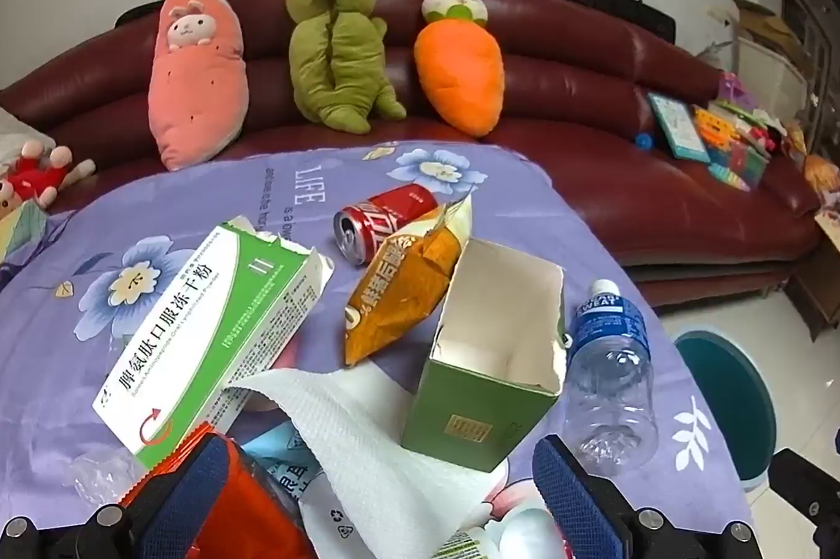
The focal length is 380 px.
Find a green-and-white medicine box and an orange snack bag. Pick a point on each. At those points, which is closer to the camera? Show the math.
Green-and-white medicine box: at (204, 340), depth ≈ 19.1 cm
Orange snack bag: at (408, 287), depth ≈ 22.6 cm
Compare the depths: 19.1 < 22.6
Closer to the camera: green-and-white medicine box
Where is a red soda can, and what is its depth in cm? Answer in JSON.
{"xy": [383, 220], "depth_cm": 32.9}
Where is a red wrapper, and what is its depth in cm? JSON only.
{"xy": [240, 525], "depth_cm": 16.8}
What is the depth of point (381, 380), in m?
0.270
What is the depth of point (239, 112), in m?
0.751
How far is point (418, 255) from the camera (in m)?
0.205
